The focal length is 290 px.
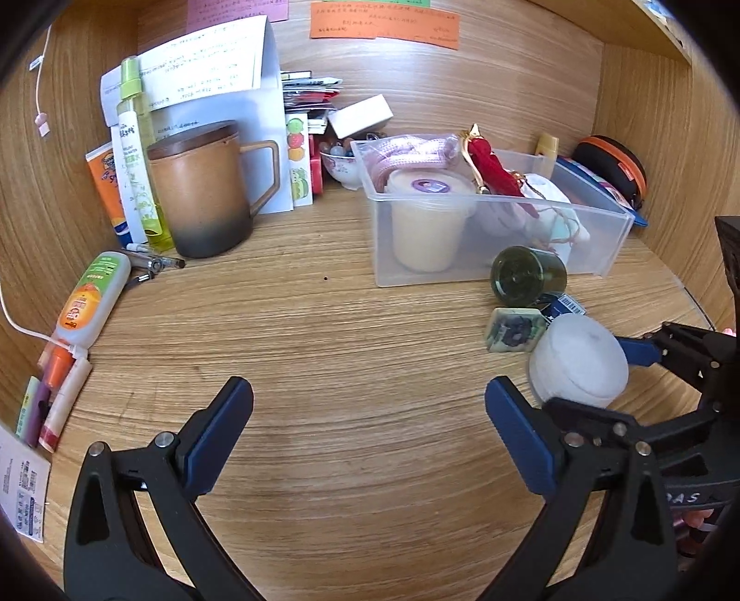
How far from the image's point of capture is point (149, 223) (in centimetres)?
21.8

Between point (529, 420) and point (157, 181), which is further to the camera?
point (157, 181)

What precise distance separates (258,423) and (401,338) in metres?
0.096

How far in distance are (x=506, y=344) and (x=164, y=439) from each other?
0.176 m

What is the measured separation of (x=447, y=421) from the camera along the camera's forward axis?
0.431 feet

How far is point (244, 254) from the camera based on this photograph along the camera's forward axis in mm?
236

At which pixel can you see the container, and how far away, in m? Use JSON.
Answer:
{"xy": [578, 365], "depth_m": 0.119}

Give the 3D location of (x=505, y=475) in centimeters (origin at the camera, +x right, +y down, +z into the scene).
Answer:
(6.5, 8.5, 10.7)

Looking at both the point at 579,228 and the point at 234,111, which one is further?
the point at 234,111

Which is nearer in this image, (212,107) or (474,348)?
(474,348)

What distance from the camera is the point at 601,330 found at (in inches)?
5.37

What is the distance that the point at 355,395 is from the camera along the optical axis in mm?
143

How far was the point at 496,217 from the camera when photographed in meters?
0.168

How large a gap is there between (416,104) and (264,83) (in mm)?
233

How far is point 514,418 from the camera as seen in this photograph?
81 millimetres

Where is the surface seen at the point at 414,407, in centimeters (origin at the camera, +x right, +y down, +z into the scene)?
(2.2, 5.6, 13.7)

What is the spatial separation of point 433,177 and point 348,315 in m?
0.123

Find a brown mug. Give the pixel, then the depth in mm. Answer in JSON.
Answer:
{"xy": [204, 190], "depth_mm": 189}

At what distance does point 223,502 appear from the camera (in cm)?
9.4
